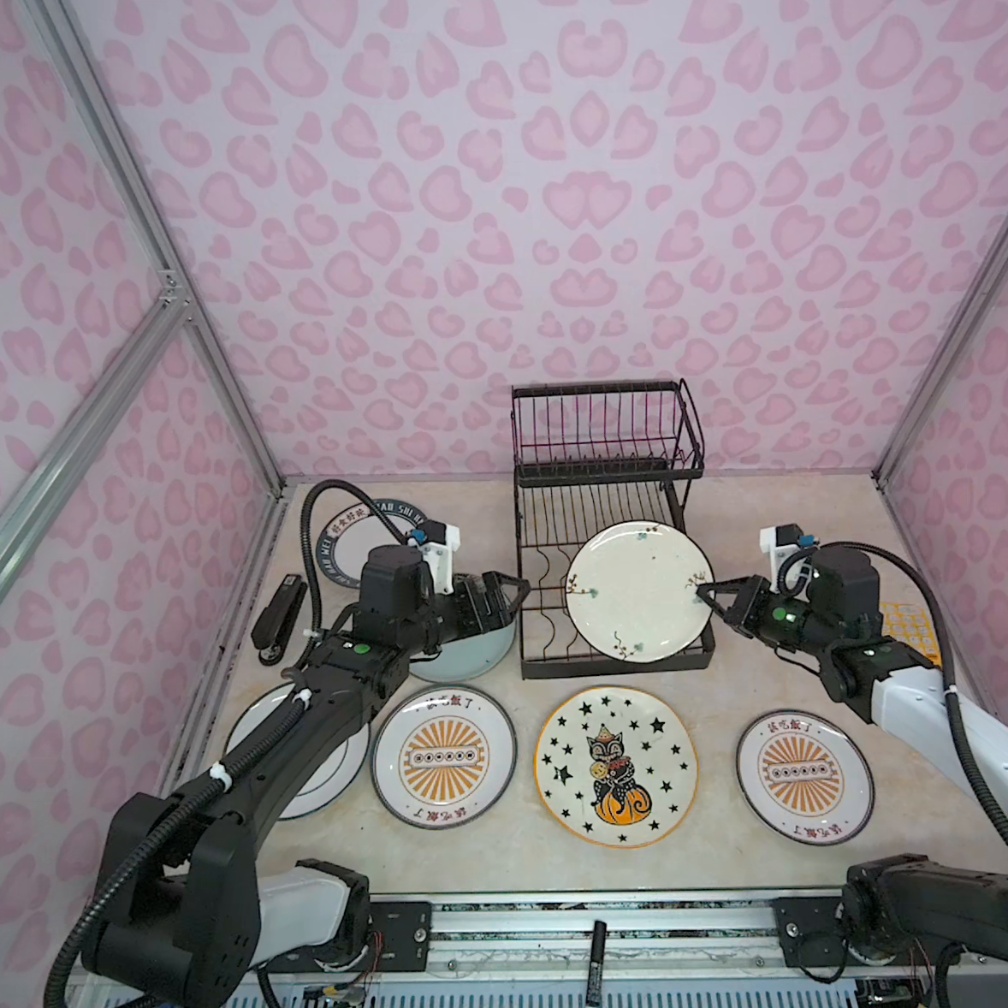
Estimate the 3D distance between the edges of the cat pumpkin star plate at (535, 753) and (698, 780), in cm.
22.1
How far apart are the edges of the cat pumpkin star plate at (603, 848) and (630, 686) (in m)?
0.218
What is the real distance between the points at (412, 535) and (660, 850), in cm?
50.2
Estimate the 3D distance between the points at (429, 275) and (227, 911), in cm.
84.2
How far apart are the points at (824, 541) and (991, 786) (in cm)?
34.2
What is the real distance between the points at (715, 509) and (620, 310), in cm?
41.4
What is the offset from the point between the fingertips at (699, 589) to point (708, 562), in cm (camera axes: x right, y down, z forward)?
1.4, -3.6, 0.8
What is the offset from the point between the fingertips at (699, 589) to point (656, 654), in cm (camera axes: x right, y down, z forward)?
-6.1, 7.9, -2.7
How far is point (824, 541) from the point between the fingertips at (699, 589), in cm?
16.5
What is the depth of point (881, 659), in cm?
62.6
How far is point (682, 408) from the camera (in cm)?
100.2
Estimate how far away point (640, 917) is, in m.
0.769
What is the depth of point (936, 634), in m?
0.648
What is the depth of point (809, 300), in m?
0.998
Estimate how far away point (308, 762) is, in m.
0.516
